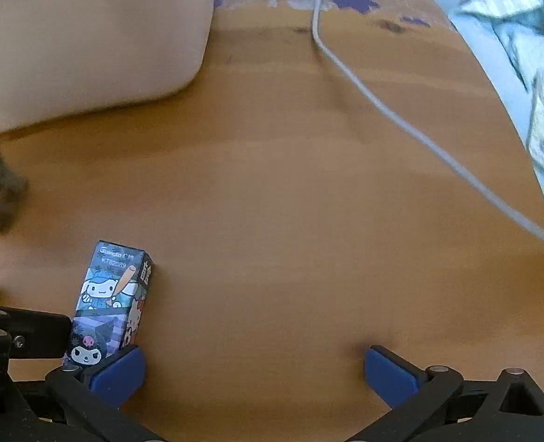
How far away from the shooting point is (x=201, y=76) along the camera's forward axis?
0.559 feet

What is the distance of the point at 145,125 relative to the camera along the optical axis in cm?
15.8

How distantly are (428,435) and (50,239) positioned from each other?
198mm

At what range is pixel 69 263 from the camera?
0.428 feet

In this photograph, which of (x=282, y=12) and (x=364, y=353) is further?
(x=282, y=12)

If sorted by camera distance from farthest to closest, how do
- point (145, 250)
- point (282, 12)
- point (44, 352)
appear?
point (282, 12) → point (145, 250) → point (44, 352)

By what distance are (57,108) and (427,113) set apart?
0.819 ft

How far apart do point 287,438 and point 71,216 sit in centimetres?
16.8

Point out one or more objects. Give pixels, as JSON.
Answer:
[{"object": "counter", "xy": [285, 229]}]

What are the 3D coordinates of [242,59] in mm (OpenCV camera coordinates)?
(-19, -112, 175)

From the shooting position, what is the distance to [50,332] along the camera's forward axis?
0.093 meters

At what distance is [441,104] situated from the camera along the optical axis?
0.165m

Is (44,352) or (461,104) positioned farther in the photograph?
(461,104)

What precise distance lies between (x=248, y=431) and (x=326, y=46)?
0.242 meters

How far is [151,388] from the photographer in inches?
4.37

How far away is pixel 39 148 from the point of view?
0.157m

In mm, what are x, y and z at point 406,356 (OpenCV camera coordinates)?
(66, 63, 116)

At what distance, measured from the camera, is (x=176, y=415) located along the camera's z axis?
0.351 feet
